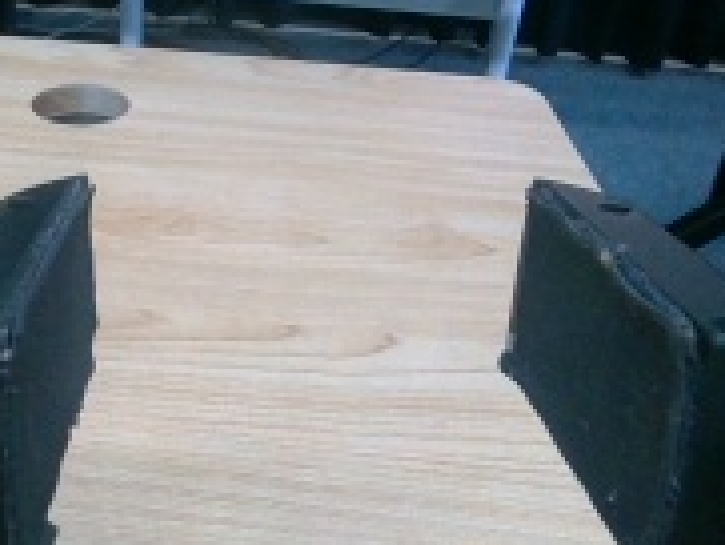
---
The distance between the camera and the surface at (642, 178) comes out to one hundred seventy-seven centimetres.
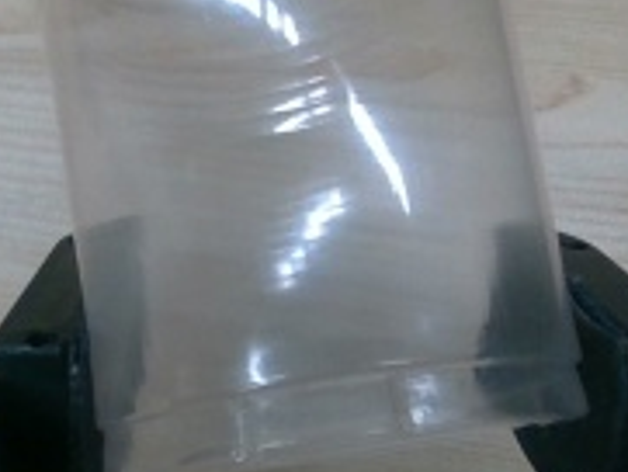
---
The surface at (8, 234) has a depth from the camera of sixteen centimetres.
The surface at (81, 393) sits seven centimetres from the camera.
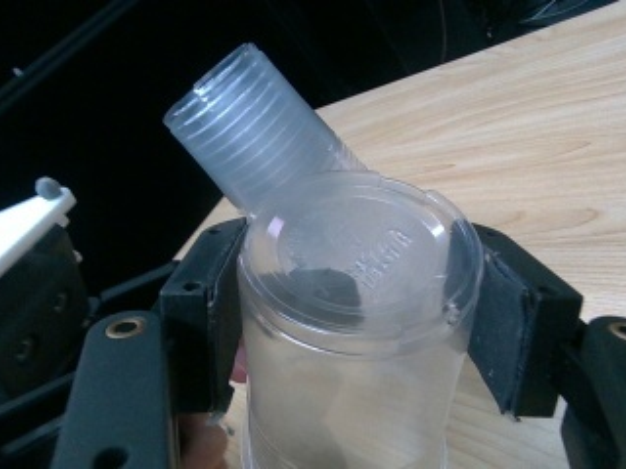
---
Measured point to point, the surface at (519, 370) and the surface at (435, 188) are twenty-eight centimetres apart.
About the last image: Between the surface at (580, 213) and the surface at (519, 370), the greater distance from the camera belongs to the surface at (580, 213).
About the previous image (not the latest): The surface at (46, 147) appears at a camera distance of seventeen centimetres.
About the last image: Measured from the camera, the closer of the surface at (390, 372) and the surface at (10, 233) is the surface at (390, 372).
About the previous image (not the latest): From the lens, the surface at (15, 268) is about sixteen centimetres away.
